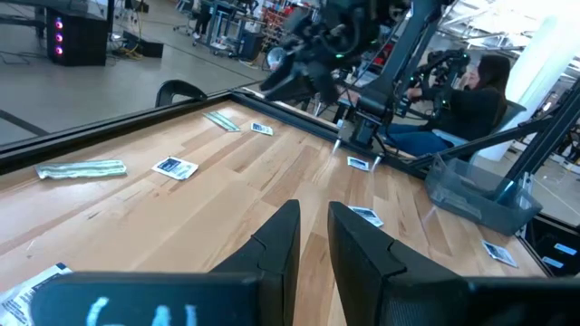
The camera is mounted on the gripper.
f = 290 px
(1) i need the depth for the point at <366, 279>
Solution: 70 millimeters.
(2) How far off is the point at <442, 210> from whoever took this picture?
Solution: 613 millimeters.
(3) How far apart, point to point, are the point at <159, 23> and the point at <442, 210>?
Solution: 5410 millimeters.
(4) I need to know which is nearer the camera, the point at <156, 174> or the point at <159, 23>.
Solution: The point at <156, 174>.
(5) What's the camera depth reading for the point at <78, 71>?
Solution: 3276 millimeters.
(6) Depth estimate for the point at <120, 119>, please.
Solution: 461 millimeters.
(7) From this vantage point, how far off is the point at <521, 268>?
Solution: 501 millimeters.
